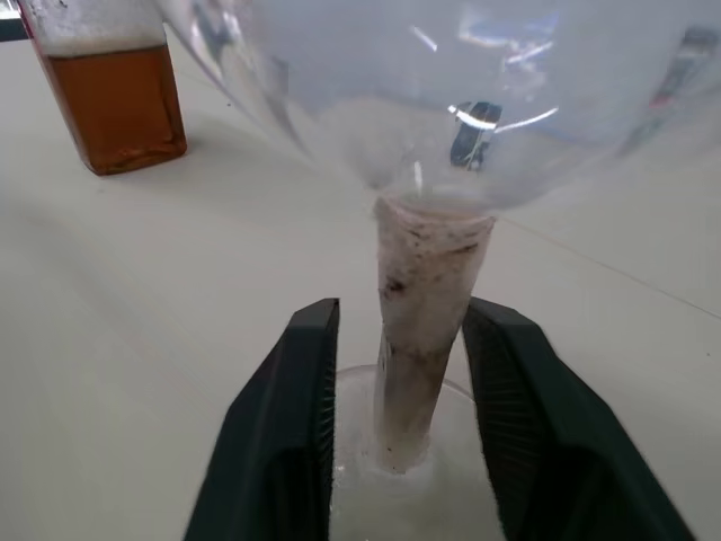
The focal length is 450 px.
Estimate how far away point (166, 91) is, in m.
0.26
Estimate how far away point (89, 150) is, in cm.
24.5
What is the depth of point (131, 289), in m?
0.18
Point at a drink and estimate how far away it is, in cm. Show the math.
Pixel: (116, 96)
Edges: (105, 52), (129, 170)
Size in pixels = √((129 - 105)² + (170 - 52)²) = 120 px
Actual size ≈ 6.4 cm
Depth = focal length · actual size / size in pixels = 450 · 6.4 / 120 = 24.0 cm
